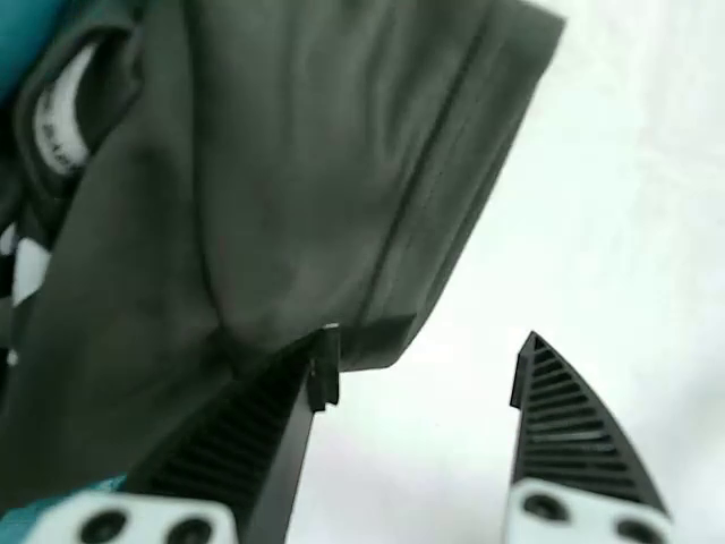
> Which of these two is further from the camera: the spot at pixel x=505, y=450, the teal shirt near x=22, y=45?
the spot at pixel x=505, y=450
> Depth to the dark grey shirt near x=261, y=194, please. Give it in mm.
about 112 millimetres
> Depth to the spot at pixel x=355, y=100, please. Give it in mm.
about 118 millimetres
